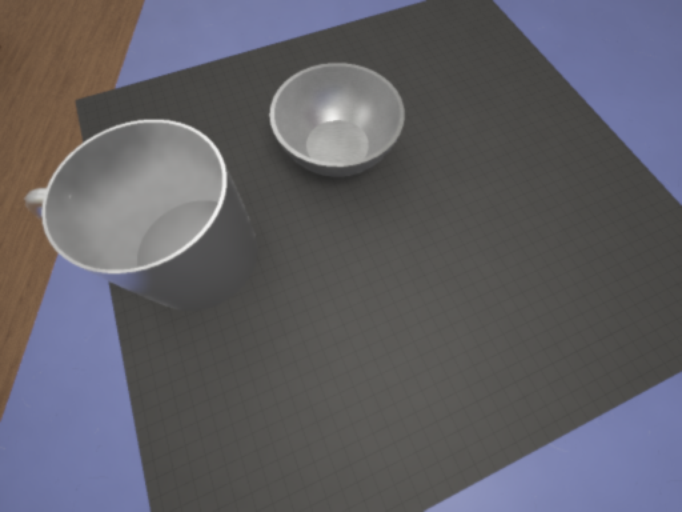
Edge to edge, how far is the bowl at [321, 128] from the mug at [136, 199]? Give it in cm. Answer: 4.6
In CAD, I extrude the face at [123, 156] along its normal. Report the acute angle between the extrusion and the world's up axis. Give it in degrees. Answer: 90
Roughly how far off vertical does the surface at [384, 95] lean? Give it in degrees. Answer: 15
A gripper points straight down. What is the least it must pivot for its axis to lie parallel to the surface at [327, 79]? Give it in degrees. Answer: 16
